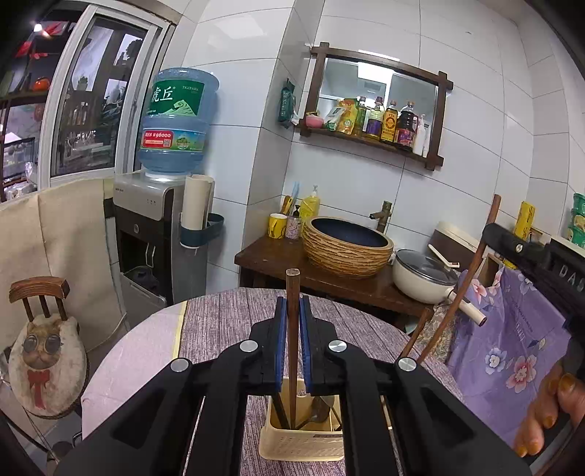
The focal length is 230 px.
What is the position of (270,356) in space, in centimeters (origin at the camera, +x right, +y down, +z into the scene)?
(-0.8, 4.0, 7.5)

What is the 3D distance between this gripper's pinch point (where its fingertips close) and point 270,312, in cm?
44.8

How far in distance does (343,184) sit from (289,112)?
46.0cm

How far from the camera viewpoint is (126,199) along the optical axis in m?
0.619

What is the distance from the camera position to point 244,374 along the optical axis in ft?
0.220

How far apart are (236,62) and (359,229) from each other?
0.924m

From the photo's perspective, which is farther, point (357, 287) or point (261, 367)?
point (357, 287)

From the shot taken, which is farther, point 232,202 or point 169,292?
point 232,202

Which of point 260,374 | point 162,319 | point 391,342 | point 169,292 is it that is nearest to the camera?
point 260,374

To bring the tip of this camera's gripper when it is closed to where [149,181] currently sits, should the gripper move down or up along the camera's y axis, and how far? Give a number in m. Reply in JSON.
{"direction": "up", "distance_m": 0.253}

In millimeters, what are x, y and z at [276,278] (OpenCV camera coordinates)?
(-65, 125, 854)

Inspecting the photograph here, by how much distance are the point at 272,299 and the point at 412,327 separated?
1.879 ft

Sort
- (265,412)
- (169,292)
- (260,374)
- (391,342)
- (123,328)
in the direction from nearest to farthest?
(260,374) → (265,412) → (391,342) → (169,292) → (123,328)

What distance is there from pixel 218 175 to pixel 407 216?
922mm

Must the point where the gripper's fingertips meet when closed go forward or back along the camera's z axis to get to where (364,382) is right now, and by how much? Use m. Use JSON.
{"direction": "back", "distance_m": 0.072}

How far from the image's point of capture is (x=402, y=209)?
104.5 centimetres

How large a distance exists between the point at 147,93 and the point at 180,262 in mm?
732

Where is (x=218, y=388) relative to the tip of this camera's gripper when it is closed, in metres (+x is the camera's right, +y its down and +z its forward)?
(-0.023, 0.009, -0.074)

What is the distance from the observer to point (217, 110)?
2.410 feet

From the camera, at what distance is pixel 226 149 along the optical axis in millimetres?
778

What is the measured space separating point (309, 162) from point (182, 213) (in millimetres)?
706

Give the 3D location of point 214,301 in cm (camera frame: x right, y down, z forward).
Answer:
(-20.3, 14.3, 54.1)

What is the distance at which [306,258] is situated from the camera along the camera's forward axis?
920mm

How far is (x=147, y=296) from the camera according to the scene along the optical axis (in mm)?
730

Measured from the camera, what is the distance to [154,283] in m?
0.774

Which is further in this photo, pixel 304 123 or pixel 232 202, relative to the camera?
pixel 304 123

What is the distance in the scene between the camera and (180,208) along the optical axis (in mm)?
659
